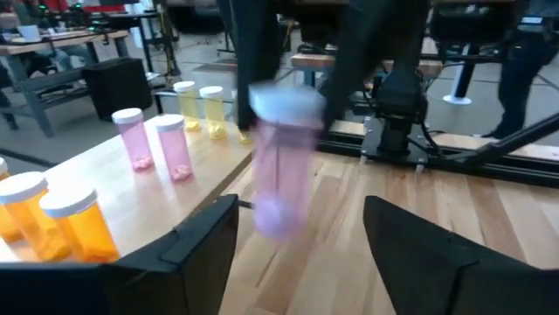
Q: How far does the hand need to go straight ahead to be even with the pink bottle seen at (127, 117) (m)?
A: 0.176
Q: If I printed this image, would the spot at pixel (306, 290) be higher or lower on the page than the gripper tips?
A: Lower
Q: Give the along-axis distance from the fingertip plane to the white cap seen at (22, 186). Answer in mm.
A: 60
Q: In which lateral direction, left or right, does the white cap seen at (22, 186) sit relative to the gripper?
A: left
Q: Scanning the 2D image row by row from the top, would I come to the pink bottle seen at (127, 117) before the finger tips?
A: Yep
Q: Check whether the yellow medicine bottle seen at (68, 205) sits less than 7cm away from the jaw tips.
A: Nope
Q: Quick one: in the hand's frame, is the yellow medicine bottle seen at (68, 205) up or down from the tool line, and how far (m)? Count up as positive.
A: -0.021
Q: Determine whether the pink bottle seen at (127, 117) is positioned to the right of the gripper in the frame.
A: Nope
